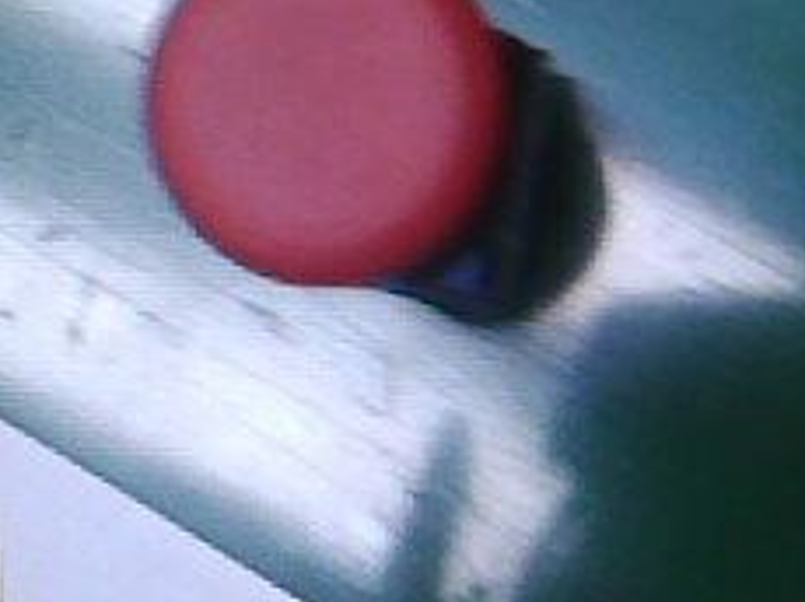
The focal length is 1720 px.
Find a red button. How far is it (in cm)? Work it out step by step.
Pixel: (327, 75)
Endpoints: (148, 99), (505, 99)
Apparent span = 505 − 148 = 357 px
Real span ≈ 3.4 cm
Depth = focal length × real span ÷ apparent span = 1720 × 3.4 ÷ 357 = 16.4 cm
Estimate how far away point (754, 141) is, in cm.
24.1
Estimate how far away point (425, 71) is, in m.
0.159
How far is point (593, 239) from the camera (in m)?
0.243
